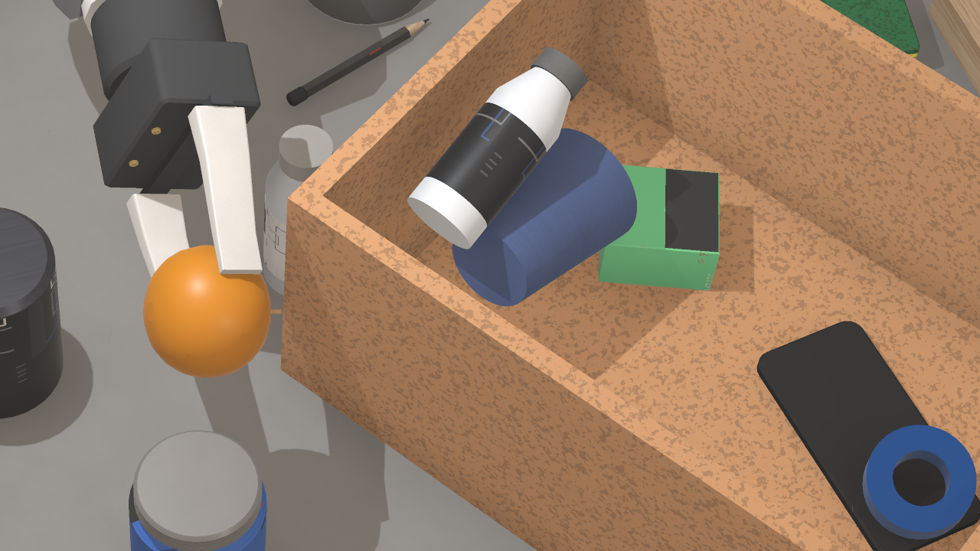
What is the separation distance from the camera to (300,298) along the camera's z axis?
4.907 ft

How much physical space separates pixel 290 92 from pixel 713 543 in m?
0.444

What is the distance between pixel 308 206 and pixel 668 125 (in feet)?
1.091

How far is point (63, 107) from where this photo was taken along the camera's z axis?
1.662 meters

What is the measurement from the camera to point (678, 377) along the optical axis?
1.586 meters

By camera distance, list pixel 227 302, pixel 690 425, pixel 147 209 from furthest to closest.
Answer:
pixel 690 425 > pixel 147 209 > pixel 227 302

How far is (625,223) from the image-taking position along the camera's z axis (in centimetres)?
155.6

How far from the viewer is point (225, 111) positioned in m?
1.399

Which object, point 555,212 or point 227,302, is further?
point 555,212

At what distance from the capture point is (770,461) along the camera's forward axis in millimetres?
1560

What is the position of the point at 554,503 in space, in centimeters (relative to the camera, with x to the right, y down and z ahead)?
(3.5, 12.3, 146.9)

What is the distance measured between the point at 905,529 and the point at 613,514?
18.4 cm

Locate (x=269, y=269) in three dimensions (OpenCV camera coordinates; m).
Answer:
(-0.128, -0.003, 1.588)

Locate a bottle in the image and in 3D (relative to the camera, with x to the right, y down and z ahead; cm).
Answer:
[498,149], at (0.4, -6.8, 148.2)

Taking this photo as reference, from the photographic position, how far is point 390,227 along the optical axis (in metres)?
1.550

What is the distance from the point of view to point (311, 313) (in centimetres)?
149.9

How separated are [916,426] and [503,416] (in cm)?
24.9

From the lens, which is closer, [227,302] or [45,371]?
[227,302]

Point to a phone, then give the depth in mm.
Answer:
[851, 421], 1570 mm
